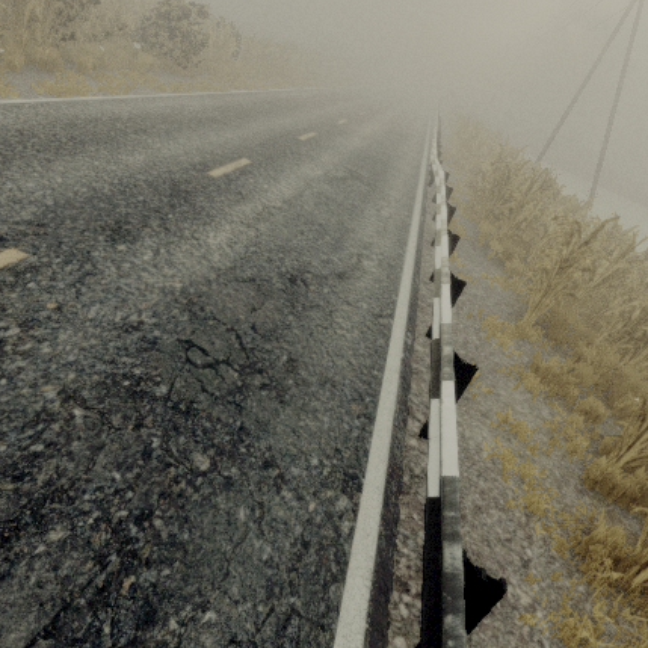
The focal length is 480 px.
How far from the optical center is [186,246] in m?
5.54

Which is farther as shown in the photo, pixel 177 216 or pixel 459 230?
pixel 459 230

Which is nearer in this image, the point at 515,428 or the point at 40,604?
the point at 40,604

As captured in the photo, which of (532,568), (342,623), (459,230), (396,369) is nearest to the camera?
(342,623)

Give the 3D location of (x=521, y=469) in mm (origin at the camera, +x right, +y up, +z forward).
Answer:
(1894, -1367, 4844)

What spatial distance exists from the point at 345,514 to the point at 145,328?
2.19 metres

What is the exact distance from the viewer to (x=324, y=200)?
9.07m

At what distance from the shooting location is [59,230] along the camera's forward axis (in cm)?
483

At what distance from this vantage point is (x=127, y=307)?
4.25m

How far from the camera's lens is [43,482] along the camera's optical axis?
277 centimetres

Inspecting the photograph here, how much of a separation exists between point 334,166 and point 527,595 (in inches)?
391

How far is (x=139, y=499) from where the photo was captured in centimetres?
293

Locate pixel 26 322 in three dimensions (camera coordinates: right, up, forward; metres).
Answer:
(-2.27, 0.02, 3.65)

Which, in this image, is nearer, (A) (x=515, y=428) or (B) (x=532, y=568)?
(B) (x=532, y=568)

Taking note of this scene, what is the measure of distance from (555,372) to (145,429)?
5.32 metres

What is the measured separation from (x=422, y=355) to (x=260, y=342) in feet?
7.32

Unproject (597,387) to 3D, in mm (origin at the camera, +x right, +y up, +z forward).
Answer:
(3908, -875, 7124)

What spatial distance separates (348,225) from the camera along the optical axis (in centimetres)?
841

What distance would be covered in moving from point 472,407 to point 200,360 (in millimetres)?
3089

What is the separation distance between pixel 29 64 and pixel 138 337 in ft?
34.6

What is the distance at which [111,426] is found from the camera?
3229 mm

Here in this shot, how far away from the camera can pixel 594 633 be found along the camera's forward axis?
12.0 ft

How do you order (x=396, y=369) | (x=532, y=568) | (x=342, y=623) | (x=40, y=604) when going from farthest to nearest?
(x=396, y=369) → (x=532, y=568) → (x=342, y=623) → (x=40, y=604)
